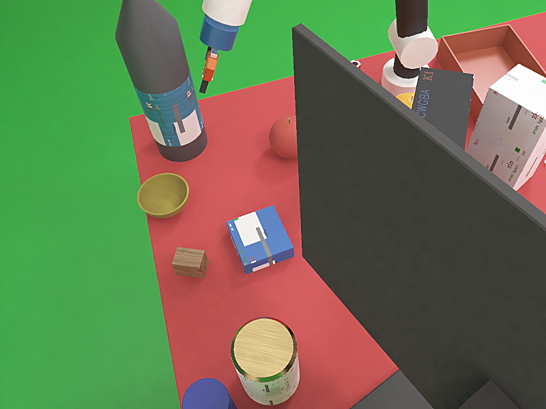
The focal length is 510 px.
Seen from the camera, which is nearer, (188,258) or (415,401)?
(415,401)

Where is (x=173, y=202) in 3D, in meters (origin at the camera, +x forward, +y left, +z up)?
(0.813, 0.160, 0.003)

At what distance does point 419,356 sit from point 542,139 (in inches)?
15.43

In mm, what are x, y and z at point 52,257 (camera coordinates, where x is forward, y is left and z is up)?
(1586, 687, -165)

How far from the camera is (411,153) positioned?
30.0 centimetres

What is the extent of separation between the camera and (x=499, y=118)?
0.69 m

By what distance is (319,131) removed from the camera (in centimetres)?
39.0

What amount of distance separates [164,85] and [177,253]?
241 millimetres

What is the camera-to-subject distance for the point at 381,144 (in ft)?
1.06

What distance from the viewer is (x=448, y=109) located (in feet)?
2.01

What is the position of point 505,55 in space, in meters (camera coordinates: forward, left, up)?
(0.957, -0.438, 0.281)

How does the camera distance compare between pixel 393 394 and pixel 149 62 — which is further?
pixel 149 62

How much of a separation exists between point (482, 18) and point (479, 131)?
1.62 metres

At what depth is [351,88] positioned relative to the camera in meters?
0.32

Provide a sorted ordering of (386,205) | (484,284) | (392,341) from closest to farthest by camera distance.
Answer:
1. (484,284)
2. (386,205)
3. (392,341)

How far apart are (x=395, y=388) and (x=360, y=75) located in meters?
0.45

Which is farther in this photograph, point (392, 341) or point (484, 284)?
point (392, 341)

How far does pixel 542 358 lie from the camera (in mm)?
297

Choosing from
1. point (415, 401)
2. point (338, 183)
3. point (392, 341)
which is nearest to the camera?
point (338, 183)

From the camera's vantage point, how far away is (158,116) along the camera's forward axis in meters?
0.78

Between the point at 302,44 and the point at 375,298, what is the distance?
24.7 centimetres

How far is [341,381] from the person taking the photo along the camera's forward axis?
25.21 inches

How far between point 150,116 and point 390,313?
0.50 meters
